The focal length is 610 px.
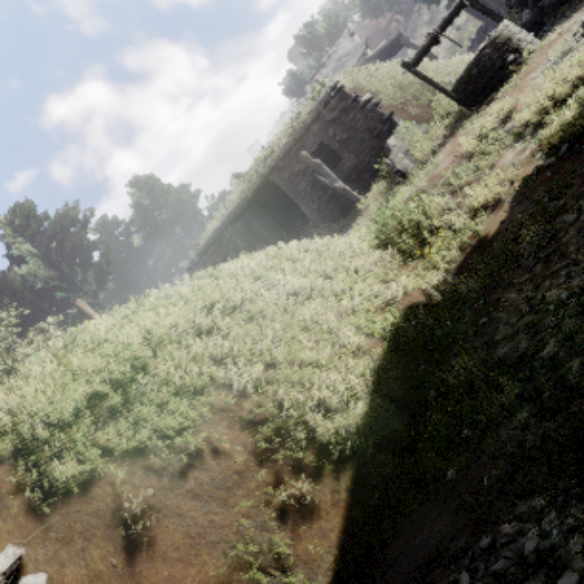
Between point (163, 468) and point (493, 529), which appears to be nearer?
point (493, 529)

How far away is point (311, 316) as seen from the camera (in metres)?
8.00

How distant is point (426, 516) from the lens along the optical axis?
17.0 ft

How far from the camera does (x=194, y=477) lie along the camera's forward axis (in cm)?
581

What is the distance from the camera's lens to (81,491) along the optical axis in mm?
5482

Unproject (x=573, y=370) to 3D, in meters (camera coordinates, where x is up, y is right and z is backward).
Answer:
(-0.53, 2.06, -5.09)

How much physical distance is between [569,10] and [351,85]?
5.73m

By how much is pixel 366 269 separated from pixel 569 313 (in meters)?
3.93

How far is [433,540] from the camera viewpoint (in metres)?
4.84

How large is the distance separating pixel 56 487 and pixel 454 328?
433 cm

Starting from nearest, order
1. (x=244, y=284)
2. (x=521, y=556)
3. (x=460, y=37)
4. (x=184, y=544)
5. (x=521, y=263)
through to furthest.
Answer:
(x=521, y=556)
(x=184, y=544)
(x=521, y=263)
(x=244, y=284)
(x=460, y=37)

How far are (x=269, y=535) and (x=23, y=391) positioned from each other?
104 inches

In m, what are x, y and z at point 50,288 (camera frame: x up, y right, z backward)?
(0.25, -14.90, -36.55)

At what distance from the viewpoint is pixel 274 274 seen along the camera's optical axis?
8.84m

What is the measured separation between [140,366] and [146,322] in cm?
63

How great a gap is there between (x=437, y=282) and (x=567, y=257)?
2.13 metres

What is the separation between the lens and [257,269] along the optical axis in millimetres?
8721

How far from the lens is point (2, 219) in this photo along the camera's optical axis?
1408 inches

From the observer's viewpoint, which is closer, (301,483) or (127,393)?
(301,483)

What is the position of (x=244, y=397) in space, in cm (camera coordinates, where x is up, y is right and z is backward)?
(-104, -53, -655)

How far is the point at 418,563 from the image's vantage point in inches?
188

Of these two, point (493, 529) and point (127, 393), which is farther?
point (127, 393)

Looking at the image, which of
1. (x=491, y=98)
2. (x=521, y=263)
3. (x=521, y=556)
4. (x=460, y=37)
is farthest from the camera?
(x=460, y=37)
